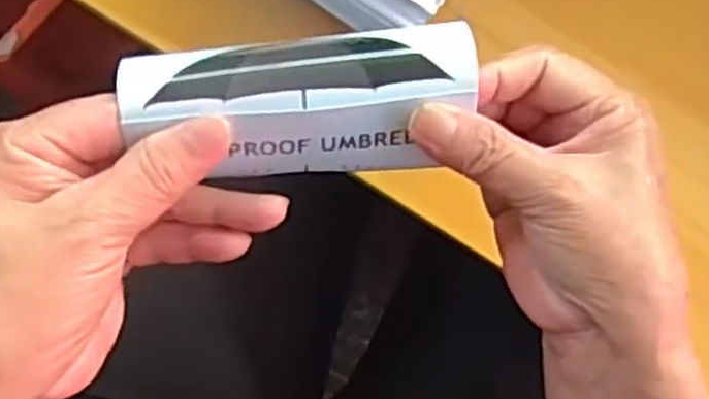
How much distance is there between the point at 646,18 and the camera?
1.368 feet

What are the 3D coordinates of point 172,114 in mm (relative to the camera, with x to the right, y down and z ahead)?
(-59, -28, 268)

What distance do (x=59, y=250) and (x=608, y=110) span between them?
18.7 centimetres

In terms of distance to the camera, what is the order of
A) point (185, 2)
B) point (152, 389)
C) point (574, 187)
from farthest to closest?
point (152, 389), point (185, 2), point (574, 187)

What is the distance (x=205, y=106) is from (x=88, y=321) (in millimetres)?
78

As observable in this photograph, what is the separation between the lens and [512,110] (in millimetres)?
308

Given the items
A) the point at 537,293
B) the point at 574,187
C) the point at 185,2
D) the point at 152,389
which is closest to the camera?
the point at 574,187

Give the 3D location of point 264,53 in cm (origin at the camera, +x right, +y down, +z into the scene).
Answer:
(-3.0, -5.0, 27.9)

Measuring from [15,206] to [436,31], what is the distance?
5.81 inches

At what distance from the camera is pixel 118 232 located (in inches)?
10.13

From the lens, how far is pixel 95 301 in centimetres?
25.8

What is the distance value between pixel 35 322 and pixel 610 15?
308 mm

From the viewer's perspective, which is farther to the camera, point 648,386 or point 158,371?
point 158,371

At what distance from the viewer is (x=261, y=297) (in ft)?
1.455

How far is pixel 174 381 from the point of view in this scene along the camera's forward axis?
416 millimetres

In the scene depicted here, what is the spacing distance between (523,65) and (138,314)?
23.2 cm

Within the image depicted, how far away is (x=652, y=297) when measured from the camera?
27.5 centimetres

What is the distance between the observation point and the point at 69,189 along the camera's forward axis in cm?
25.8

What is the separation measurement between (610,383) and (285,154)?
0.467 feet

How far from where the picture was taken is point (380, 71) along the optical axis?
275 mm

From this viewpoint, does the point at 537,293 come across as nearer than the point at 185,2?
Yes

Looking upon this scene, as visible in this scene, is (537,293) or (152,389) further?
(152,389)

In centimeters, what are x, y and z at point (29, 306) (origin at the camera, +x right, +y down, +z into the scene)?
(-9.6, 3.2, 24.2)
